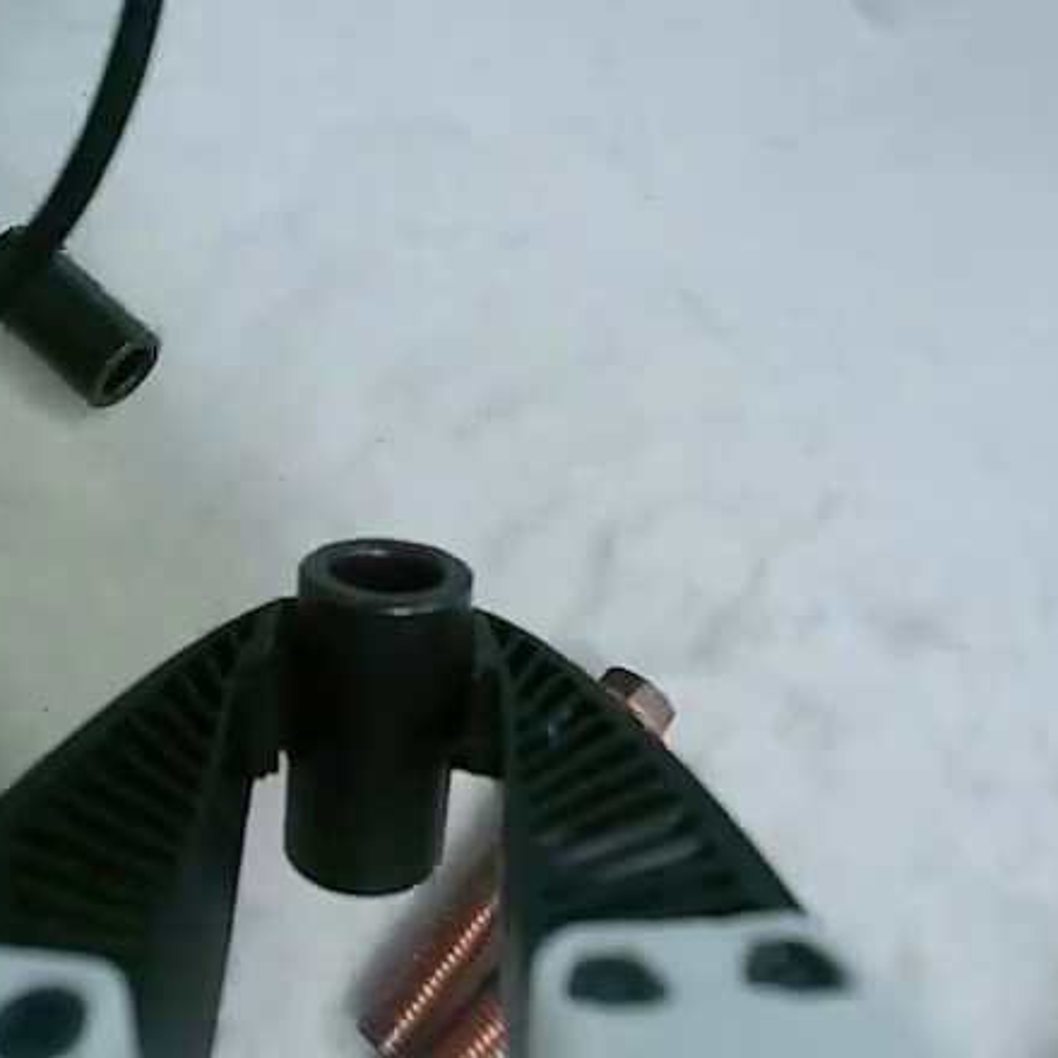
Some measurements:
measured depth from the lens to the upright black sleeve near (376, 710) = 12.4 cm
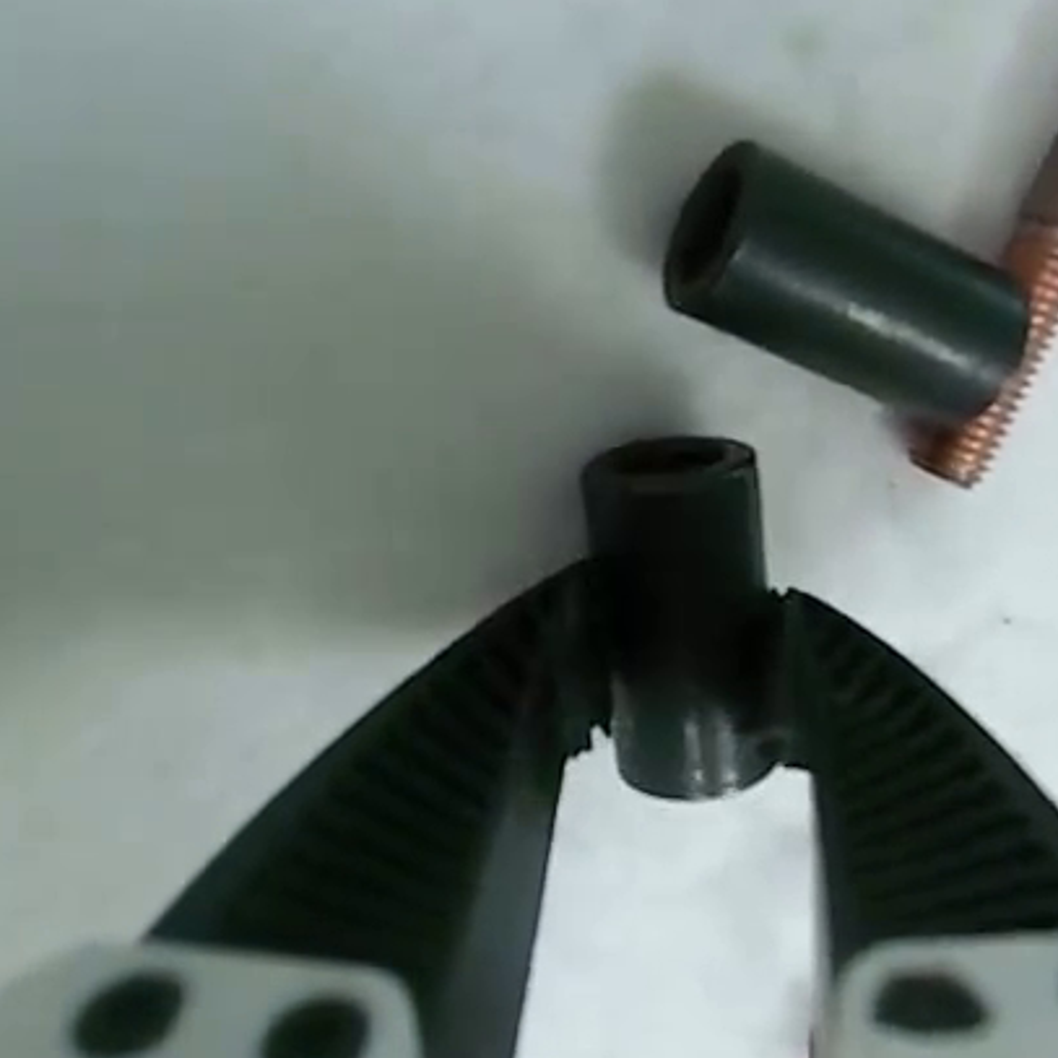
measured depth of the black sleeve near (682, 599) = 12.1 cm
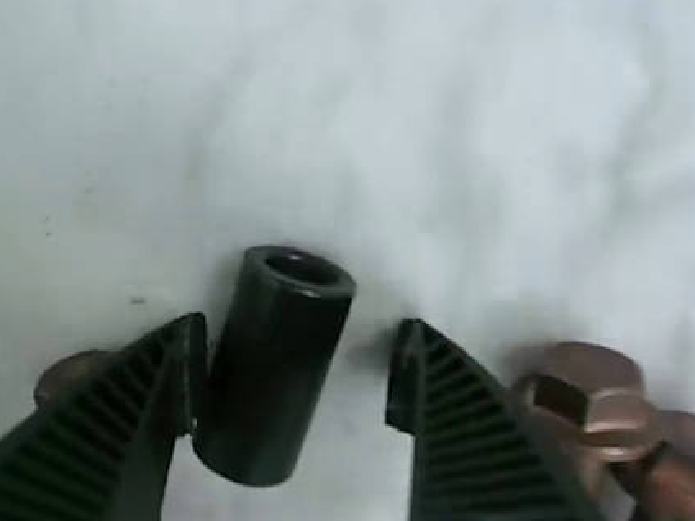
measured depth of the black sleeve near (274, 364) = 12.5 cm
